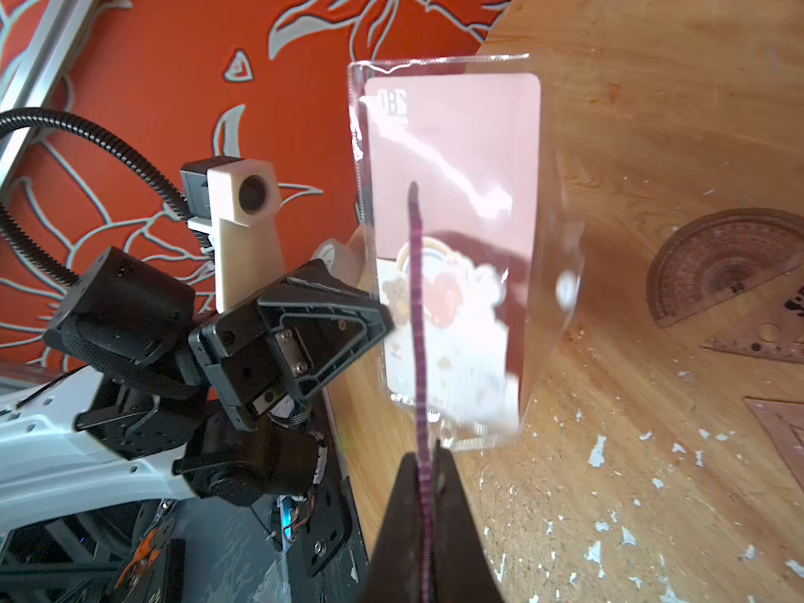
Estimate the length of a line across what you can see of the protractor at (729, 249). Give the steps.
Actual size ~ 5.3 cm
Endpoints: (713, 213), (747, 289)
Size in the image = sqrt((747 - 713)**2 + (289 - 213)**2) = 83 px
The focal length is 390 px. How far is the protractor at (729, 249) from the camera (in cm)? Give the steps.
Depth = focal length * actual size / size in the image = 390 * 5.3 / 83 = 24.9 cm
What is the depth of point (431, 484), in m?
0.084
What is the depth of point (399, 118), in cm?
17.5
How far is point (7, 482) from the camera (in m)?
0.312
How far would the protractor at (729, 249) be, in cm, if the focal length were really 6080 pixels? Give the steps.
Depth = focal length * actual size / size in the image = 6080 * 5.3 / 83 = 388.2 cm
